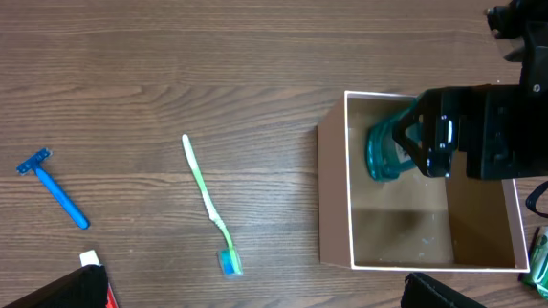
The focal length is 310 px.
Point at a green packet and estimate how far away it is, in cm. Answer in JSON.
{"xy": [542, 277], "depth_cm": 40.1}
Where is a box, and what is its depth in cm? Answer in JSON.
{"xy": [417, 223], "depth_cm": 41.3}
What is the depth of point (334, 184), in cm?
34.9
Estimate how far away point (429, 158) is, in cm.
23.6
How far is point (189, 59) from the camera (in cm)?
43.6
